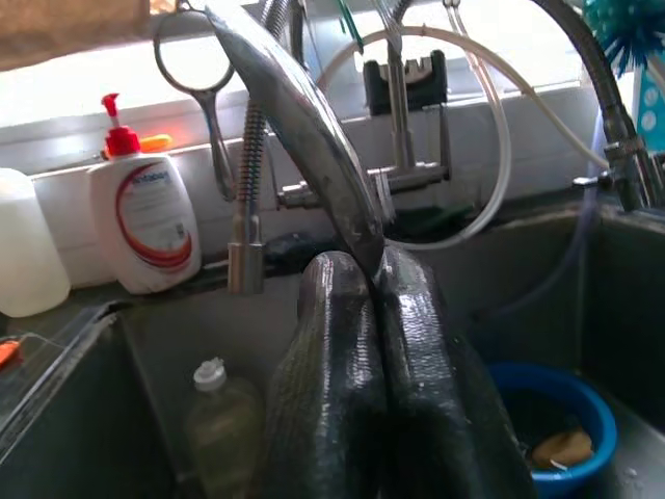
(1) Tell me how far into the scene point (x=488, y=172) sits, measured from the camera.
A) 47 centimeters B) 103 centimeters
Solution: A
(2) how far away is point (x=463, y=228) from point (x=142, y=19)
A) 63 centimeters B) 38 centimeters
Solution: B
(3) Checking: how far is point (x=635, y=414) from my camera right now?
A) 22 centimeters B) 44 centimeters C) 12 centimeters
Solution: B
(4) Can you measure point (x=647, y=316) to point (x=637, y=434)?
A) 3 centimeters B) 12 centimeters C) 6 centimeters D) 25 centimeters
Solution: B
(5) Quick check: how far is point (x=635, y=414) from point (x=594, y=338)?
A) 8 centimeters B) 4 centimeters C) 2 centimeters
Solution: A
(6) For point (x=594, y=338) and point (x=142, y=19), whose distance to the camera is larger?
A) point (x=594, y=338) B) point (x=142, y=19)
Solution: A
